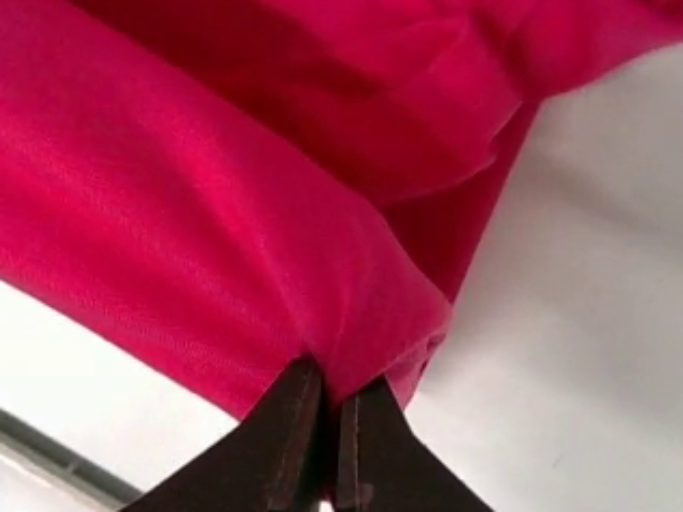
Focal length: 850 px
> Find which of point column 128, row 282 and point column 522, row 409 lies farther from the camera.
Point column 522, row 409
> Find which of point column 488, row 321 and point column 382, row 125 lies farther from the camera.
Point column 488, row 321
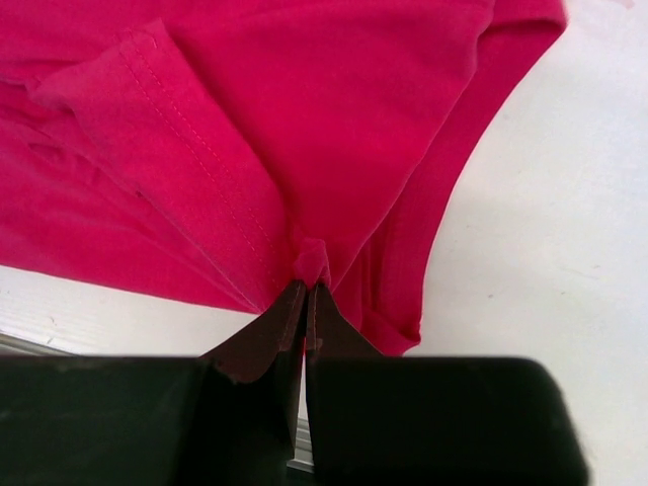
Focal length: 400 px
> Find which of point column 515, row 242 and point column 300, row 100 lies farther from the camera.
Point column 515, row 242
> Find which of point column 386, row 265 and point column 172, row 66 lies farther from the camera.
Point column 386, row 265
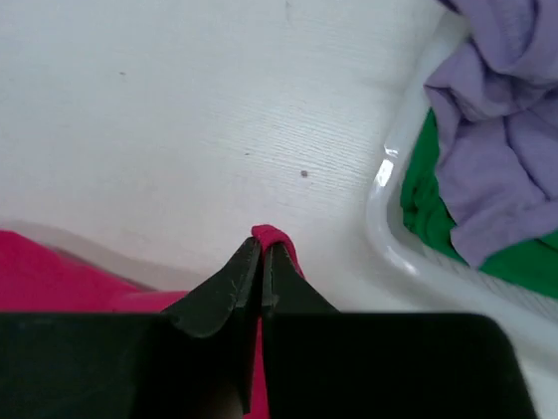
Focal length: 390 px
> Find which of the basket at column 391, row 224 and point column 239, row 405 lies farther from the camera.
The basket at column 391, row 224
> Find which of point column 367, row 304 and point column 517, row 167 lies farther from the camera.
Point column 367, row 304
